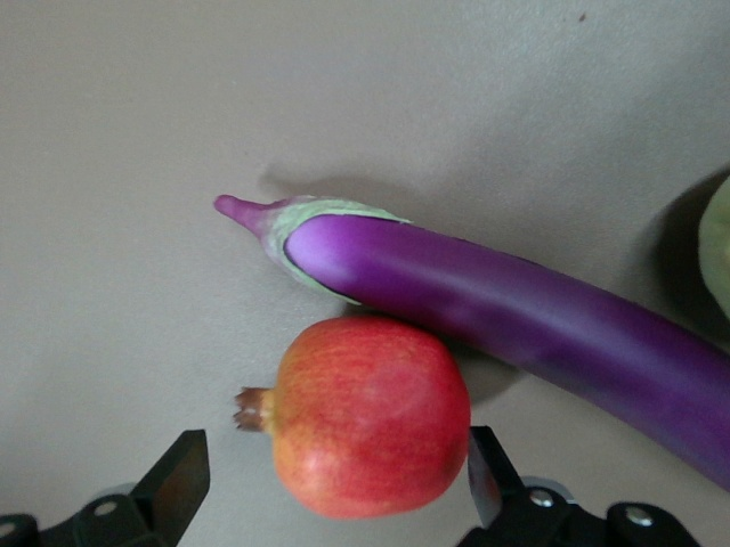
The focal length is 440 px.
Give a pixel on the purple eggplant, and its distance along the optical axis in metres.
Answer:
(513,313), 0.145 metres

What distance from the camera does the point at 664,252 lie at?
6.55 inches

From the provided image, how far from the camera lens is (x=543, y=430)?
197 mm

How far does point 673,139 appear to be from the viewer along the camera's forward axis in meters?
0.156

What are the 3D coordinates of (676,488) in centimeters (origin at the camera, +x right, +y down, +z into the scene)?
(13.3, 9.2, 18.9)

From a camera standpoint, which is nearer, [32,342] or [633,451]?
[633,451]

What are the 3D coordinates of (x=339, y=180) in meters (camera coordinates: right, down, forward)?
(-0.012, -0.041, 0.191)

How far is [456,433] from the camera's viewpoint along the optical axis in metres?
0.145

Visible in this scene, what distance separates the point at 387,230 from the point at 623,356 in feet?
0.288

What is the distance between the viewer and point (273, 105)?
18.9 centimetres

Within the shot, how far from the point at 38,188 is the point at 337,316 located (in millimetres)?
173

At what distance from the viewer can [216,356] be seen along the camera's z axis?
23.1 centimetres

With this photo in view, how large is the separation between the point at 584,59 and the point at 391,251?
0.098m

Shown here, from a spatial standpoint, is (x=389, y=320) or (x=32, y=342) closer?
(x=389, y=320)

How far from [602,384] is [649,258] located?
0.057 meters

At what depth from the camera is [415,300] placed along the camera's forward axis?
0.151 m

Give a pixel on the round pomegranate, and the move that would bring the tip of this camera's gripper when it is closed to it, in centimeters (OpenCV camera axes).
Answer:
(367, 416), offset (1.1, -1.6, -2.7)

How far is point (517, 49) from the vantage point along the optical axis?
0.161m
